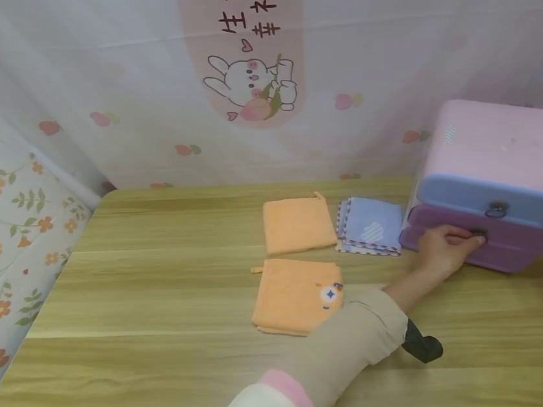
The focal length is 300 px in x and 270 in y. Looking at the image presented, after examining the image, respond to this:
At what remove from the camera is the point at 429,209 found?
432mm

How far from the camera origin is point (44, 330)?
0.52m

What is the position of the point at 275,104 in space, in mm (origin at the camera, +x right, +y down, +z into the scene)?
(8, -193, 535)

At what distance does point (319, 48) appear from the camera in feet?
1.48

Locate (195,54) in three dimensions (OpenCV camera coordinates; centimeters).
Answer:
(-11.2, -24.6, 46.2)

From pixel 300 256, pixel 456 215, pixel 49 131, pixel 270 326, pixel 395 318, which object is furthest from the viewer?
pixel 49 131

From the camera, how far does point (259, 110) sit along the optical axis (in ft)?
1.79

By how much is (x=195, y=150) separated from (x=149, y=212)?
0.19 metres

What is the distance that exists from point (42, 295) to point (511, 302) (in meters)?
0.80

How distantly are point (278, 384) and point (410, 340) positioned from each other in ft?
0.56

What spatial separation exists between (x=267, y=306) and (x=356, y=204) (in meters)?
0.27

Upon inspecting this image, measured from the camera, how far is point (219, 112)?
54.6cm

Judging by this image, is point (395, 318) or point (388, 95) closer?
point (395, 318)

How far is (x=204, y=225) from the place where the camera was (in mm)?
636

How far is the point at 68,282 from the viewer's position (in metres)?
0.58

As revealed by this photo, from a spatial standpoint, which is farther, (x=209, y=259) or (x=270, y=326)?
(x=209, y=259)

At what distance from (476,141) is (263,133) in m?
0.36

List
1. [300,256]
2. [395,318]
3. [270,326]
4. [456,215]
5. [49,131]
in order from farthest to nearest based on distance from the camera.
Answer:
[49,131] > [300,256] > [270,326] > [456,215] > [395,318]

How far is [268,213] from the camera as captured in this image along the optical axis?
2.003 feet

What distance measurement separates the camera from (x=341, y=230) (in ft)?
1.89

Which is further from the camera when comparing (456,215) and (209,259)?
(209,259)

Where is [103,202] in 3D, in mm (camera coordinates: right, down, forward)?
(-374, -3, 716)

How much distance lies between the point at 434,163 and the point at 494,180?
75 millimetres
